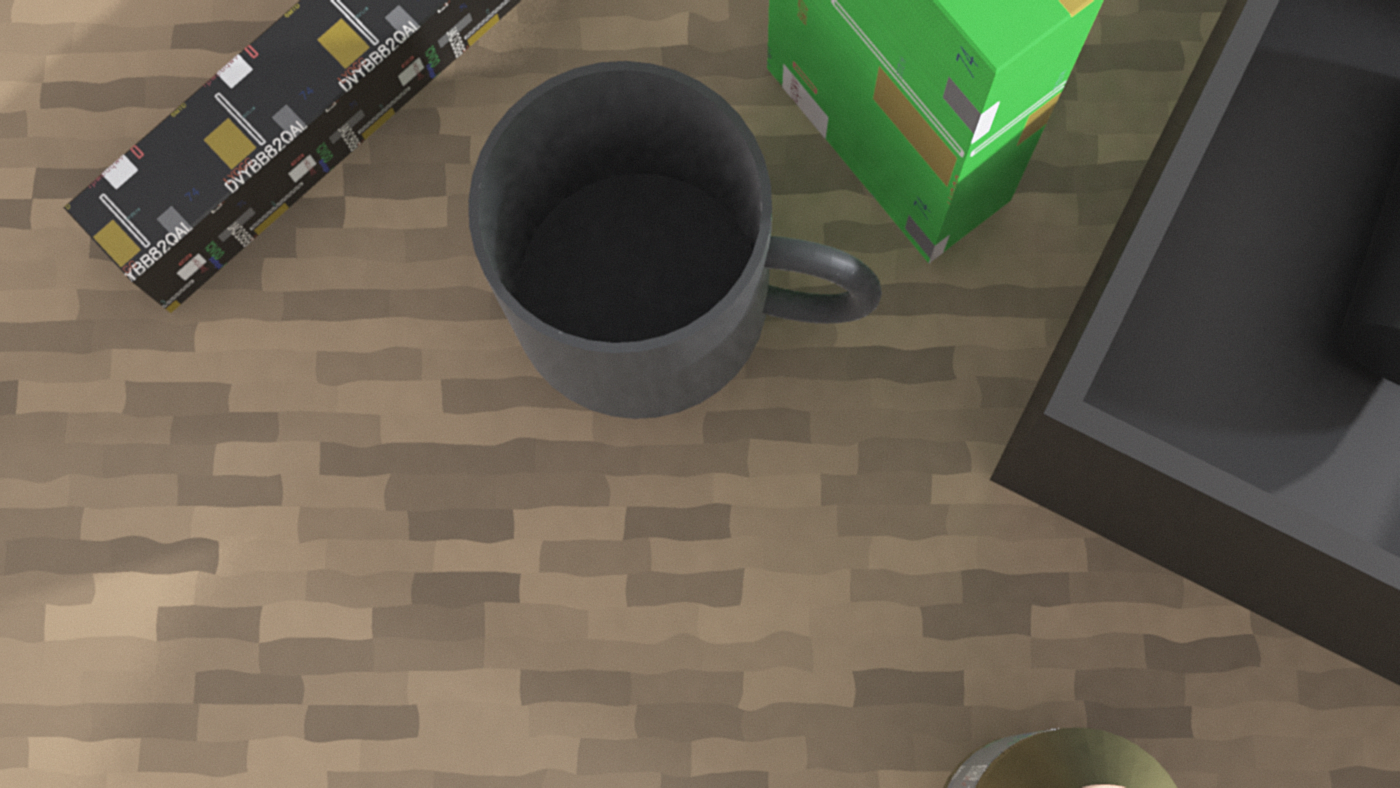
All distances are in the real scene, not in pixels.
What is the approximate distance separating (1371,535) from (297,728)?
36.5 cm

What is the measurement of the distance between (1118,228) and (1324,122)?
9.5cm

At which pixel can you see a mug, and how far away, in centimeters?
(640, 239), 65.5 centimeters

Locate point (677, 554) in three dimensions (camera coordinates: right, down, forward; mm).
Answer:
(-8, 54, 637)

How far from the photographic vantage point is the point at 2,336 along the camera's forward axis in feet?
2.16

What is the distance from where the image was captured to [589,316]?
2.134 feet

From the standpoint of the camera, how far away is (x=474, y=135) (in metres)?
0.67

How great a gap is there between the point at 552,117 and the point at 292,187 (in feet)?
0.39

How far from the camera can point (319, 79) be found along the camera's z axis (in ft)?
2.06

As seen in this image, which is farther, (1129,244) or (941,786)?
(941,786)

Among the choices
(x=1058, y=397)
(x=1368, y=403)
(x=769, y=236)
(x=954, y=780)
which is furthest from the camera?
(x=1368, y=403)

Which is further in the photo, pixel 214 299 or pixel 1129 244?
pixel 214 299

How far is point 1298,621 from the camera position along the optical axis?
60.8 centimetres

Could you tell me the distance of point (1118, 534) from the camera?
61.9cm

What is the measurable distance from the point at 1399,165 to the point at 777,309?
0.21 meters

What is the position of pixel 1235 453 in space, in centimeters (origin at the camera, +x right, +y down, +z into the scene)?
(18.1, 2.0, 63.6)

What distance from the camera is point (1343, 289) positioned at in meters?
0.65

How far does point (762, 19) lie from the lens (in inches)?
26.57
